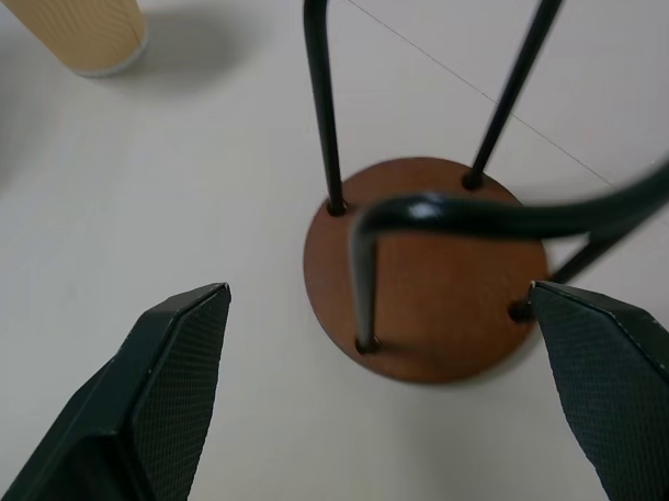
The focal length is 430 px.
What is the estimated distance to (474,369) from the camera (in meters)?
0.172

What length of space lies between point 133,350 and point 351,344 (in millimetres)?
123

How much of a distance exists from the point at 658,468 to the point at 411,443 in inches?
4.30

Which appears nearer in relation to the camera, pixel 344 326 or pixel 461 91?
pixel 344 326

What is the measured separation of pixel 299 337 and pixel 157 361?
12.6 centimetres

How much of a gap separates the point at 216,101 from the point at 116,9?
0.218 ft

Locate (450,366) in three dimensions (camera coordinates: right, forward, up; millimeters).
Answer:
(47, 174, -47)

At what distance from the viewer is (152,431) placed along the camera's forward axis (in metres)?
0.061

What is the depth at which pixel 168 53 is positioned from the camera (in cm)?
26.4

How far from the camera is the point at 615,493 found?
71mm

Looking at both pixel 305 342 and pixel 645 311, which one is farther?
pixel 305 342

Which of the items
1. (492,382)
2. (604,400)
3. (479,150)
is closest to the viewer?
(604,400)

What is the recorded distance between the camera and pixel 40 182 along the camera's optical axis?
0.761 feet

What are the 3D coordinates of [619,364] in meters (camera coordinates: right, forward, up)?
(0.047, 0.070, -0.019)

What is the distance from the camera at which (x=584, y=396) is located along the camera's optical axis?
8.0 centimetres

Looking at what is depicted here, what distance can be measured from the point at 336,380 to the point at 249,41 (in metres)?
0.211

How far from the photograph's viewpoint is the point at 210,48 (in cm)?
26.4

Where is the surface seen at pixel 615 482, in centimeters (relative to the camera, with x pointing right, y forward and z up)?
(4.7, 7.1, -3.9)

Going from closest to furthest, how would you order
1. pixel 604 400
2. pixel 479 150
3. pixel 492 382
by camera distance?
pixel 604 400, pixel 492 382, pixel 479 150

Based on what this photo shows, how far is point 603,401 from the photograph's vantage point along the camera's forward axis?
74mm

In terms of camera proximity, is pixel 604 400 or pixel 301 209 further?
pixel 301 209

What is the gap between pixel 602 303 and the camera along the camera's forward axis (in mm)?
78

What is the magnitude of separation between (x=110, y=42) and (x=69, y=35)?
1.9 cm
